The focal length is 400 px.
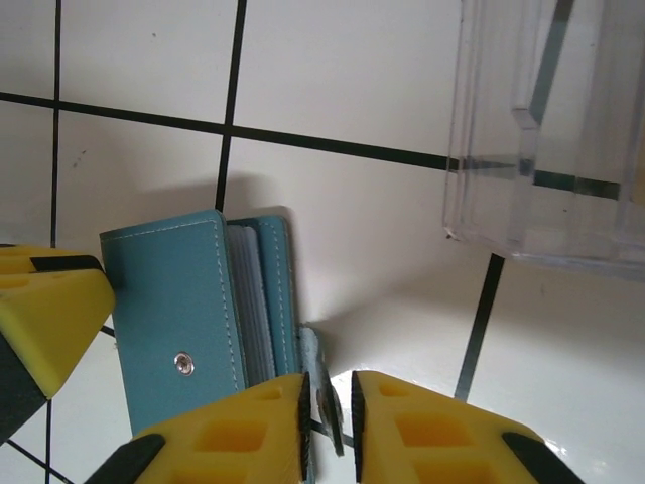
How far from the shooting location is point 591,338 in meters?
0.107

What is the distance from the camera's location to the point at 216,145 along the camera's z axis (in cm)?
15.0

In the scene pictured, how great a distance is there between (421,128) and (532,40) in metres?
0.035

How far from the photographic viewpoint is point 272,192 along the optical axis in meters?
0.142

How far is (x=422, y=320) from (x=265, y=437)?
0.244 feet

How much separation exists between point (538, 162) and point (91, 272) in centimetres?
14.6

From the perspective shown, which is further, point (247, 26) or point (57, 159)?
point (57, 159)

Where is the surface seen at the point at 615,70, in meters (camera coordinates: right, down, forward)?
(0.071, -0.043, 0.096)

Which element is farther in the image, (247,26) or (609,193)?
(247,26)

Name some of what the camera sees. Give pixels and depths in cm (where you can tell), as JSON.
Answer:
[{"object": "metal snap", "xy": [183, 364], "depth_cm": 14.3}, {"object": "clear plastic box", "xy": [550, 130]}]

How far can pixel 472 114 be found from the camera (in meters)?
0.112

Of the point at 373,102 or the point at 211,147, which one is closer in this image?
the point at 373,102

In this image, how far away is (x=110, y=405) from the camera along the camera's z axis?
19.6 cm

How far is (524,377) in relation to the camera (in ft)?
0.376

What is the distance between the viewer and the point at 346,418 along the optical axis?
0.462 ft

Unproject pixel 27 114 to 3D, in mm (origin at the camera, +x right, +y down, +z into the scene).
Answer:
(-145, -65, 194)

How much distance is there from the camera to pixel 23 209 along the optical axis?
205 millimetres
